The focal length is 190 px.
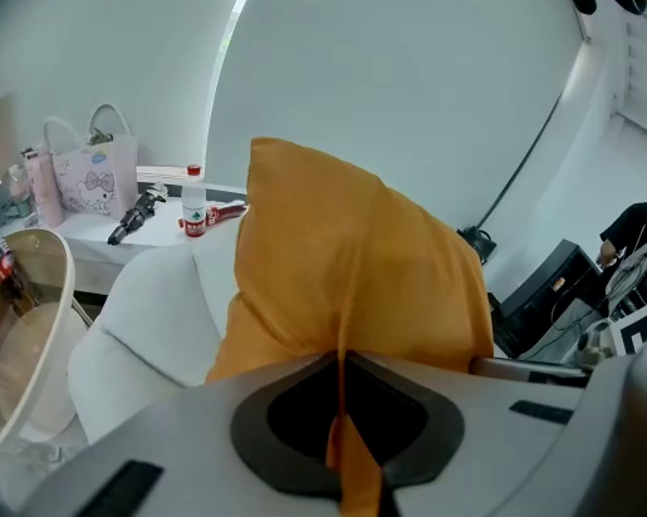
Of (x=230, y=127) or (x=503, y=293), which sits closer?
(x=230, y=127)

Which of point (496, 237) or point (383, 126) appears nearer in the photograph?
point (383, 126)

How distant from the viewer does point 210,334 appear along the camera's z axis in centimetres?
40.4

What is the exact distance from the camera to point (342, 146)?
602mm

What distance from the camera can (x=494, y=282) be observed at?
1.586 meters

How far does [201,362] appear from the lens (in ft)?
1.249

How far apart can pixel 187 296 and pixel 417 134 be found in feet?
2.997

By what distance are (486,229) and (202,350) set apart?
5.887ft

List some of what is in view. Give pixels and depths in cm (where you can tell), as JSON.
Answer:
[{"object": "cushion", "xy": [344, 271]}, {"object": "bottle", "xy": [191, 215], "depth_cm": 43.5}, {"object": "white shelf", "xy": [162, 230], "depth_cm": 48.2}]

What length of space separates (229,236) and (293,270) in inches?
14.24

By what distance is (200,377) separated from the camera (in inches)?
14.77

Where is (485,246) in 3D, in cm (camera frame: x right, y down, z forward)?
(112.2, -8.7, 106.1)

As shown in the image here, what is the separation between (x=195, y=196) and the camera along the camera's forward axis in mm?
418

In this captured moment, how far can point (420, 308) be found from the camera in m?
0.130

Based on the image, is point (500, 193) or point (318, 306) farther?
point (500, 193)

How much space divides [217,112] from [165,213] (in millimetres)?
361

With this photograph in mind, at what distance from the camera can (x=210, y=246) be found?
39.8cm

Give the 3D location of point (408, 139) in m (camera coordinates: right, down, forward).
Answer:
(0.329, -0.470, 0.632)
